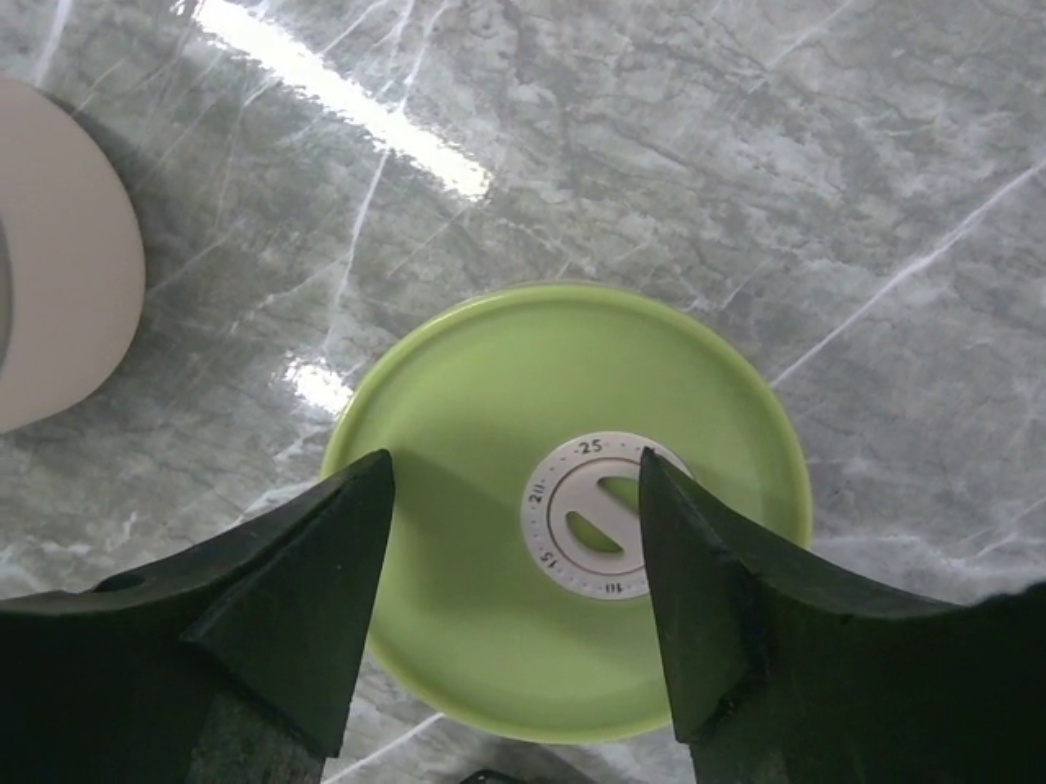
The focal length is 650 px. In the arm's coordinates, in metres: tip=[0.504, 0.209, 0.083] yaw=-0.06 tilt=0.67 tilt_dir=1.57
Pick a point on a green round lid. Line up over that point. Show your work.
Green round lid: at (492, 404)
Where the gripper would land: (512, 468)
Offset right in the picture: about -0.004 m
Offset up in the picture: about 0.016 m
Picture right, in the arm's axes = (cos(yaw), sin(yaw)) = (cos(-0.06), sin(-0.06)) = (0.998, -0.060)
Picture up, in the arm's axes = (-sin(yaw), cos(yaw)) = (0.060, 0.998)
Move = offset right * picture right + offset up * picture up = -0.004 * (0.998, -0.060) + 0.016 * (0.060, 0.998) = (-0.003, 0.016) m
Goal = tip + move = (0.504, 0.209) + (-0.003, 0.016) = (0.501, 0.225) m
Distance to move = sqrt((-0.003)^2 + 0.016^2) = 0.016 m
Lined up to begin with (within 0.02 m)? 0.016 < 0.02, so yes
